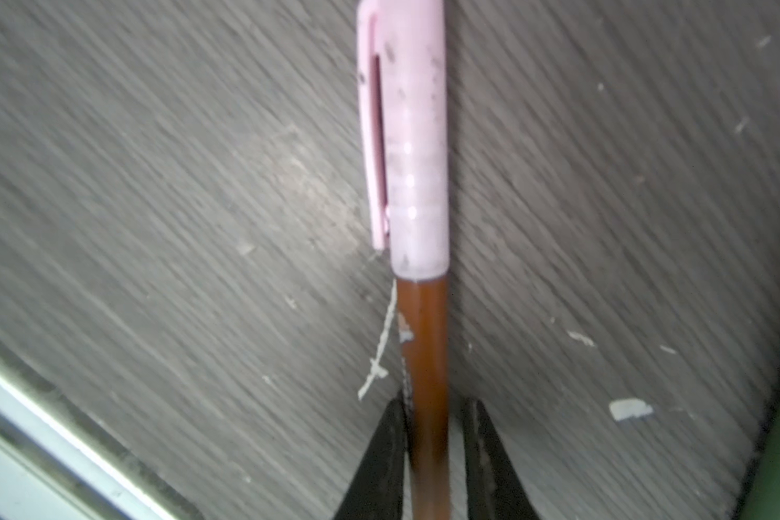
Q1. For the gripper to line up with the brown barrel at (427, 343), what vertical move in the end effector's frame is needed, in cm?
A1. Just 2.7 centimeters up.

Q2. For the gripper to line up with the pink cap at (410, 115), what vertical move in the end effector's frame is needed, in cm?
A2. Just 7.2 centimeters up.

Q3. lateral offset of the pink cap at (410, 115) from the end effector's fingertips. [cm]
A3. Roughly 0.5 centimeters to the left.

Q4. How far is the pink cap at (410, 115) beyond where the jaws currently end, along the gripper axis, in cm?
A4. It's 0.9 centimeters.

Q5. How far is the brown barrel at (427, 343) from where the picture was taken, in cm?
A5. It's 8.0 centimeters away.

